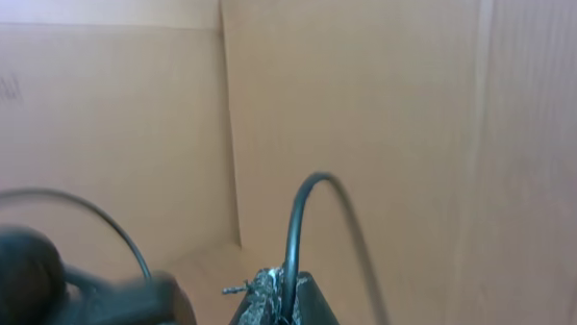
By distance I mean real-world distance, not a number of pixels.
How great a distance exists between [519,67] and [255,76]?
1.876 ft

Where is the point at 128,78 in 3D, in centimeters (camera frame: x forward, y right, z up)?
(88.1, -41.5, 21.8)

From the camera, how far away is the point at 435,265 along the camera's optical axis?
52.9cm

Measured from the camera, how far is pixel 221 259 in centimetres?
105.8

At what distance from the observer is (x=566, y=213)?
37.9cm

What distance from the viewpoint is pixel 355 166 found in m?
0.625

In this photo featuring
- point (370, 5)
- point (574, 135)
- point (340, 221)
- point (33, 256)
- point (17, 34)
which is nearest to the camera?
point (33, 256)

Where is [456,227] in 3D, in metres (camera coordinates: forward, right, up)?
(0.489, 0.246, -0.095)

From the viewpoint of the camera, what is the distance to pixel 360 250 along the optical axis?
65.5 cm

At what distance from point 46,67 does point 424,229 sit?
0.868 meters

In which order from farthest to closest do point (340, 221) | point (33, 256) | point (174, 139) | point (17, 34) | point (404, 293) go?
1. point (174, 139)
2. point (17, 34)
3. point (340, 221)
4. point (404, 293)
5. point (33, 256)

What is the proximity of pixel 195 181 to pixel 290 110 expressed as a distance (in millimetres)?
453

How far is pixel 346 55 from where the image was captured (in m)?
0.592

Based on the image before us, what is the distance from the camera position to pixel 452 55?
1.467 feet

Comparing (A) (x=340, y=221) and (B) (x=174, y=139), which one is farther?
(B) (x=174, y=139)

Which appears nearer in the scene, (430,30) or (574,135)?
(574,135)

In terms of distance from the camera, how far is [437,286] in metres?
0.534

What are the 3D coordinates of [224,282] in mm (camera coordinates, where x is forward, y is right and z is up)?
(943, -178, -335)

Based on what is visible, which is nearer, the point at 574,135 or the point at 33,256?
the point at 33,256

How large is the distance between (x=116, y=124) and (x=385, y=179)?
27.58 inches

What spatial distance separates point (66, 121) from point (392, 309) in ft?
2.752

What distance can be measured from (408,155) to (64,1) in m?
0.822

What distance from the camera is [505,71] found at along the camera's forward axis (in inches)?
15.75
